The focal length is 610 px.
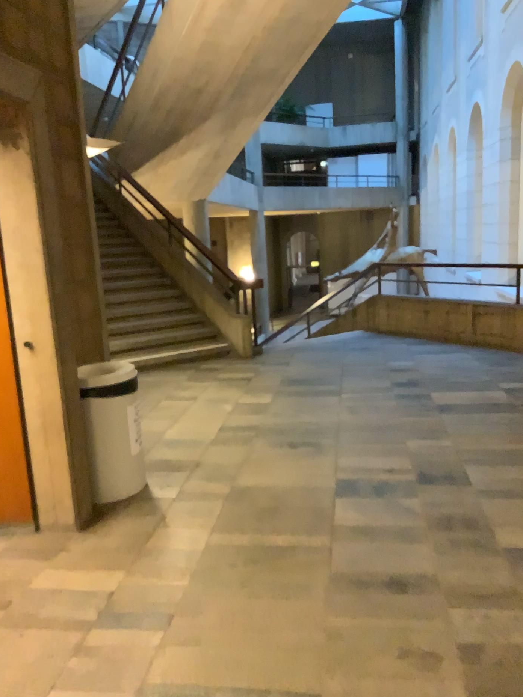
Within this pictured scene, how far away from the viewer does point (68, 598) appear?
254cm

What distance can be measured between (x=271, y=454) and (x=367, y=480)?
2.41 feet

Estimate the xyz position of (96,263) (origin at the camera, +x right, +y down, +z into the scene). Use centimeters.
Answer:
(-109, -57, 401)

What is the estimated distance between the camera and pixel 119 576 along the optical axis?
2684mm

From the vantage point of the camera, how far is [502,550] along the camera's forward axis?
270cm

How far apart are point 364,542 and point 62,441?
61.1 inches

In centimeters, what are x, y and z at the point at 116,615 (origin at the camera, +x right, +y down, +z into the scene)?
(-57, 105, 241)

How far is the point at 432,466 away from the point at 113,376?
76.9 inches

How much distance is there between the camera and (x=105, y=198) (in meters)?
4.50

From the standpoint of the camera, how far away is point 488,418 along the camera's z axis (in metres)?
4.44

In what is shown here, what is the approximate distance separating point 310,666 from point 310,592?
417 millimetres

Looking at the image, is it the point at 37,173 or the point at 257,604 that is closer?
the point at 257,604

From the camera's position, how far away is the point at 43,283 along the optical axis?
2887 mm

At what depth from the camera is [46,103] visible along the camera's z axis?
2.84m

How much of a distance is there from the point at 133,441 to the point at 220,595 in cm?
128

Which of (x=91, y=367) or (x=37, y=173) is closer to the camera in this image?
(x=37, y=173)

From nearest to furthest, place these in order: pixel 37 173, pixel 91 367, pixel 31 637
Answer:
1. pixel 31 637
2. pixel 37 173
3. pixel 91 367

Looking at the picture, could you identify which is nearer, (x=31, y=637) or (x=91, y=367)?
(x=31, y=637)

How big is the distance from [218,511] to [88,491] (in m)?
0.70

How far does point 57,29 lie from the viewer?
3580 millimetres

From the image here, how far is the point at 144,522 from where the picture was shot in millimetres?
3187

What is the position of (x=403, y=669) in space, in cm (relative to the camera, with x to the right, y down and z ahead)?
(47, 107, 203)

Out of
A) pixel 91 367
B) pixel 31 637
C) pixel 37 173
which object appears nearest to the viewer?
pixel 31 637
